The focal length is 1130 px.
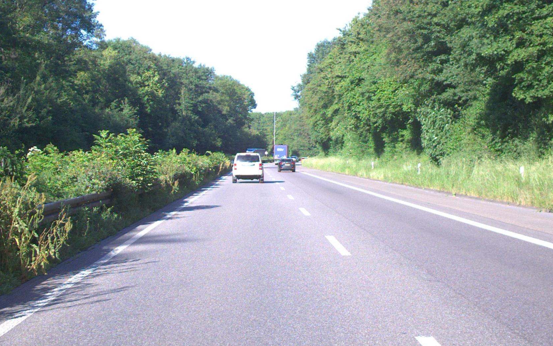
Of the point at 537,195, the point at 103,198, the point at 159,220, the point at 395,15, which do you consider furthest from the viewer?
the point at 395,15

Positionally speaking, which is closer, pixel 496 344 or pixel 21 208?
pixel 496 344

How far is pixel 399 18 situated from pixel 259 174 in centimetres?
1635

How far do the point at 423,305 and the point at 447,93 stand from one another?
179 feet

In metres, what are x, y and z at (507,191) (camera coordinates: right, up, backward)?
(7.78, -0.63, -38.25)

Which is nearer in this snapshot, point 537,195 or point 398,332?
point 398,332

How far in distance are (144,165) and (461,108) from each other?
41.4 meters

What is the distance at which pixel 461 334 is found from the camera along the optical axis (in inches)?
400

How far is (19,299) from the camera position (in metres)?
12.2

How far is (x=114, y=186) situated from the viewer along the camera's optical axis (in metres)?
23.9

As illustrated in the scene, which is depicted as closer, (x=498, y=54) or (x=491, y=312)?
(x=491, y=312)

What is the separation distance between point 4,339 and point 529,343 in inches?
175

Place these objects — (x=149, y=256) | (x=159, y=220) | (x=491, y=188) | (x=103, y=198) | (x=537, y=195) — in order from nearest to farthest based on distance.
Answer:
(x=149, y=256)
(x=103, y=198)
(x=159, y=220)
(x=537, y=195)
(x=491, y=188)

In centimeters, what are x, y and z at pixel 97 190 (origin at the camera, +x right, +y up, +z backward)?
(-361, -35, -2289)

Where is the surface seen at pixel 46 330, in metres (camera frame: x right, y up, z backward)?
(-2.08, -1.41, -10.23)

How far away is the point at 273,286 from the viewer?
13877 mm

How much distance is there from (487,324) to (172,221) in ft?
56.9

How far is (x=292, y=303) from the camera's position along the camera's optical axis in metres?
12.3

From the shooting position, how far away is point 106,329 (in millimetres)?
10325

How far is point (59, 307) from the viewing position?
11724 mm

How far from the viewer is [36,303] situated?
1210 centimetres

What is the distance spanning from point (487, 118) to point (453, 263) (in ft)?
121

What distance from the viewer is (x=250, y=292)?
13208 mm
